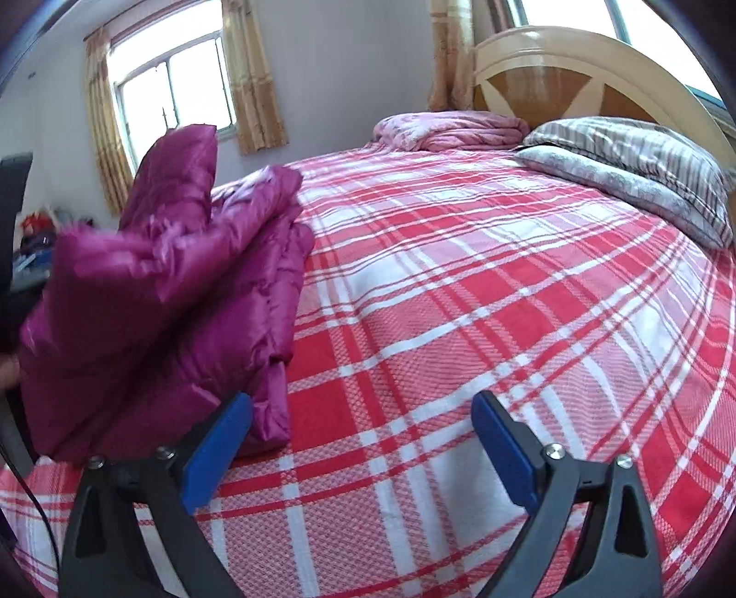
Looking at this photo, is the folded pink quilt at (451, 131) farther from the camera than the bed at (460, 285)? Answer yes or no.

yes

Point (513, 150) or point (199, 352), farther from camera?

point (513, 150)

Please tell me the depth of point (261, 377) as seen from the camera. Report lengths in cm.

11.6

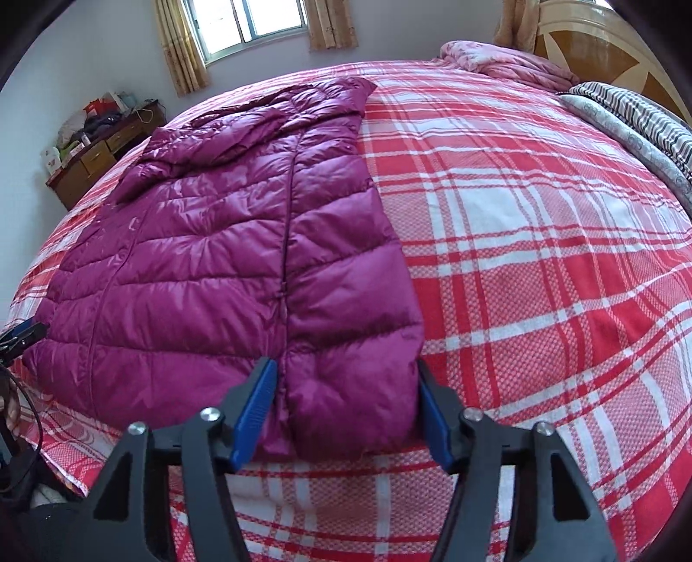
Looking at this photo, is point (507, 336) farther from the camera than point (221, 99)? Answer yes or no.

no

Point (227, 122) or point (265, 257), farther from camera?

point (227, 122)

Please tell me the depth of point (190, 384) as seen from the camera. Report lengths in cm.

10.7

